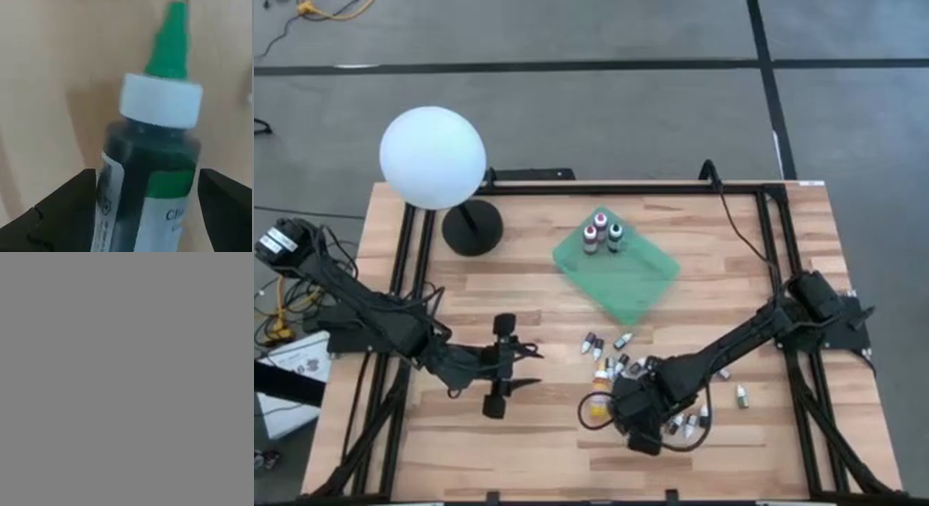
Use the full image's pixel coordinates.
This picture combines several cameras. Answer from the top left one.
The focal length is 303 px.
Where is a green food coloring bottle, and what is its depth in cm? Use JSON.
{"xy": [146, 182], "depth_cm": 9.6}
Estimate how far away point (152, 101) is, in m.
0.097
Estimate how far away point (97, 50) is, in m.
0.122
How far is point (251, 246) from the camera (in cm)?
7.2
